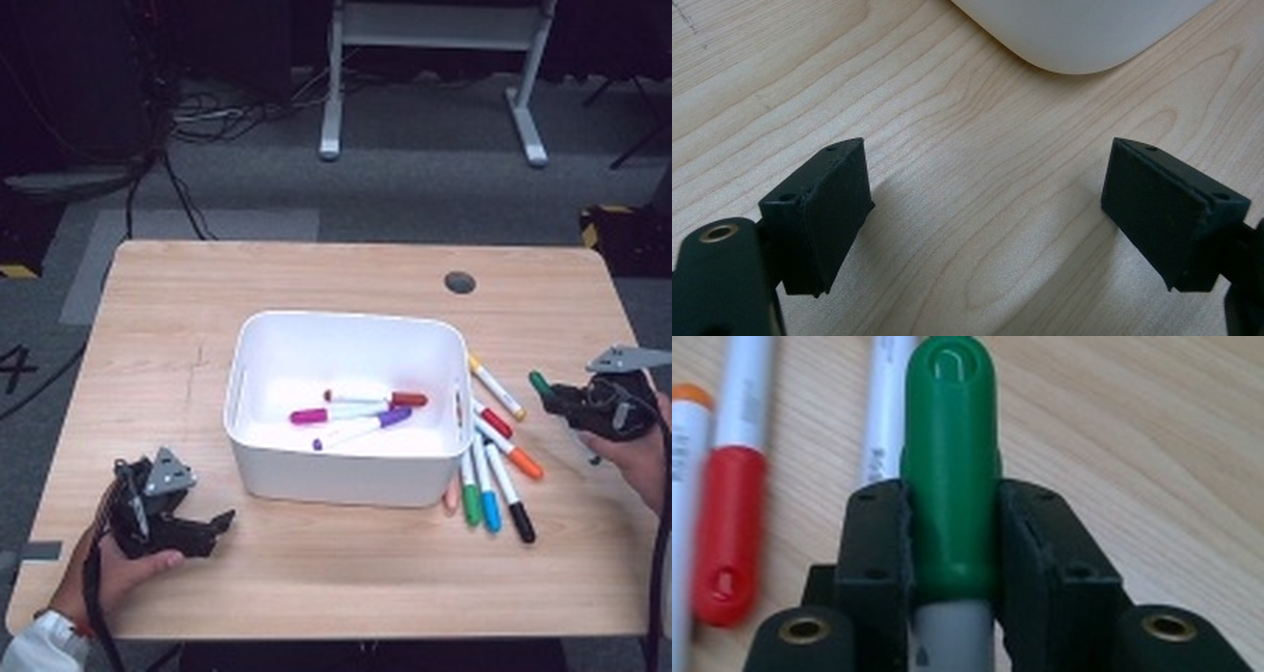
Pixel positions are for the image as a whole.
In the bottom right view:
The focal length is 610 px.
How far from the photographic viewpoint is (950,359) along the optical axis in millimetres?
110

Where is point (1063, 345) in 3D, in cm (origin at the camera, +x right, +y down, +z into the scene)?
(3.1, -5.3, 20.7)

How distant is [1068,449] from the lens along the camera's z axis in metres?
0.187

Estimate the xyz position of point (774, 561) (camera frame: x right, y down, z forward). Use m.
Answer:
(-0.052, 0.015, 0.159)

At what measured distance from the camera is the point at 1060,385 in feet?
0.650

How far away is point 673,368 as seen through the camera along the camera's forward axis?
0.609ft

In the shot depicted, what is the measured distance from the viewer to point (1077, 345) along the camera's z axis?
0.207 meters

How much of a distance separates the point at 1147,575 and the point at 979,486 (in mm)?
85

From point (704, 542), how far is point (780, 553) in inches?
0.87

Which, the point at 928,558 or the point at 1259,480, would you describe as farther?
the point at 1259,480

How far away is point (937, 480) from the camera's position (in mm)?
101

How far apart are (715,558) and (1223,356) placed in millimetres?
173

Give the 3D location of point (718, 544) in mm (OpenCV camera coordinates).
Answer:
(-61, 10, 143)

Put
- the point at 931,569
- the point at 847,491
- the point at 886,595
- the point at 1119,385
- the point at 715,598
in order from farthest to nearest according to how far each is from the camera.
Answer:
the point at 1119,385, the point at 847,491, the point at 715,598, the point at 931,569, the point at 886,595

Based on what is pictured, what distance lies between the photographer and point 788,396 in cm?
18.5

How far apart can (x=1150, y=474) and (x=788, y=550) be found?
10.6cm

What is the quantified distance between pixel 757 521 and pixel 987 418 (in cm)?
7.4

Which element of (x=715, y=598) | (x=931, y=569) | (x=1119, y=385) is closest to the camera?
(x=931, y=569)

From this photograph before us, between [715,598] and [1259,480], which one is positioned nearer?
[715,598]

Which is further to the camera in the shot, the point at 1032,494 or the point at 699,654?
the point at 699,654

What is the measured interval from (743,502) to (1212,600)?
0.409 ft

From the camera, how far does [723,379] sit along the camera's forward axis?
0.170 meters

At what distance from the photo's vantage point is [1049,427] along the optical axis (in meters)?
0.190
